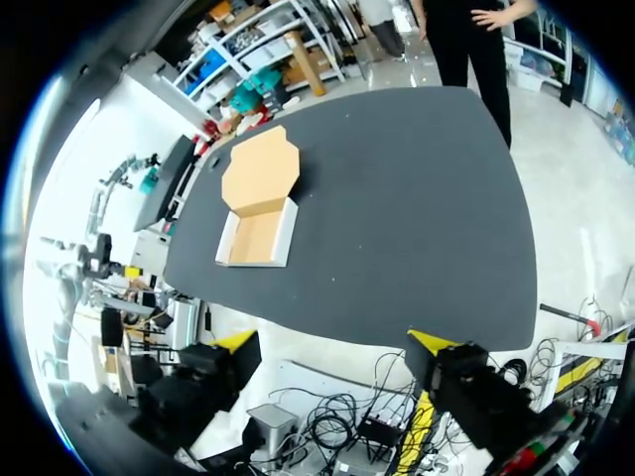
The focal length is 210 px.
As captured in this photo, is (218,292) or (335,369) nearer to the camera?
(218,292)

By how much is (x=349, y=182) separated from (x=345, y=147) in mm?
119

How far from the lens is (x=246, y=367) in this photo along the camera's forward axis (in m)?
0.085

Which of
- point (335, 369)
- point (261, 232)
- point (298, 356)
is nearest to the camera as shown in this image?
point (261, 232)

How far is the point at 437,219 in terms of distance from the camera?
0.321m

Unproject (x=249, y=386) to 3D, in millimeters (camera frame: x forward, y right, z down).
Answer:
(1198, -599, 949)

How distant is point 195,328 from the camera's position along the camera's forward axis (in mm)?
1503

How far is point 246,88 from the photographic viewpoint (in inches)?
73.84

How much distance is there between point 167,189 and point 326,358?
5.140 ft

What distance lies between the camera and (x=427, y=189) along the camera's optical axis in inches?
13.53

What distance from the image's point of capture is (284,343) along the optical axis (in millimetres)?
1194

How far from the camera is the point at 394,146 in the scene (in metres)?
0.403

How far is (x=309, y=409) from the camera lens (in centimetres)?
91.3

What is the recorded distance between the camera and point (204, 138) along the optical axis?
2.723 metres

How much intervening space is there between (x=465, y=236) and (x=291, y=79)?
296.5 centimetres

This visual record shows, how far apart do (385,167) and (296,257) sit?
0.263 m

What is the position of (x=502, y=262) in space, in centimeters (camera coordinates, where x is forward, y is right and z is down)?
(25.3, 27.5, 1.2)

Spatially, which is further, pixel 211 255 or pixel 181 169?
pixel 181 169

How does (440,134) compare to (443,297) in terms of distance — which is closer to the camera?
(443,297)

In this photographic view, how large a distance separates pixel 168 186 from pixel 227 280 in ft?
4.107

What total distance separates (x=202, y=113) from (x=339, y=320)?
407.1 centimetres

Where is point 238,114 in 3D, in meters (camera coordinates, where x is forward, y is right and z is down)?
(2.336, -1.395, -2.090)

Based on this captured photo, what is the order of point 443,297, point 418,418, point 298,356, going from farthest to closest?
point 298,356
point 418,418
point 443,297
